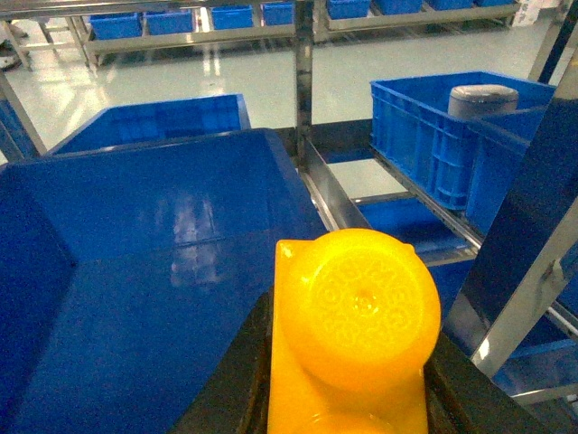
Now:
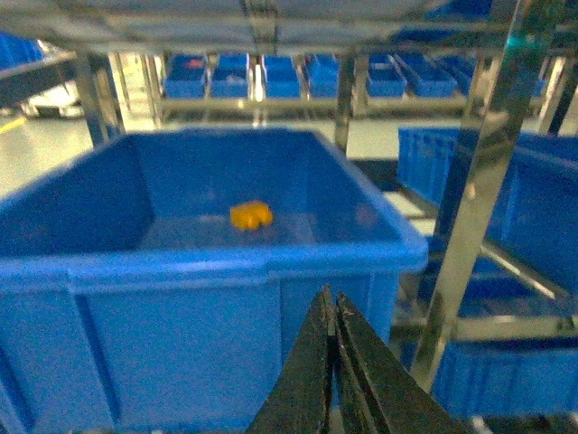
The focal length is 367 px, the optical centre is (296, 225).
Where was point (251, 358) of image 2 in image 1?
out of view
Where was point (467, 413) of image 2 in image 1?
hidden
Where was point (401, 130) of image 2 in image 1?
[373, 85]
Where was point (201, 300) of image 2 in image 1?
out of view
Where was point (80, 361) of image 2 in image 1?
out of view
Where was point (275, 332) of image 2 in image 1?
out of view
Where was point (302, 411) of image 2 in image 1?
on the gripper
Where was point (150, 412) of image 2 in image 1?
out of view
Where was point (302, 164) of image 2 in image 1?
[258, 172]
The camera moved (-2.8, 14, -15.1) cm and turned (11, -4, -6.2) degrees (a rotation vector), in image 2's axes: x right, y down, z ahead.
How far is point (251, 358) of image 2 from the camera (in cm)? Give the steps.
Match in image 1: out of view, so can't triangulate
Depth ≈ 27.5 cm
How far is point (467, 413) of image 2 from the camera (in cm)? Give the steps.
Match in image 1: hidden, so can't triangulate
Depth ≈ 77.2 cm
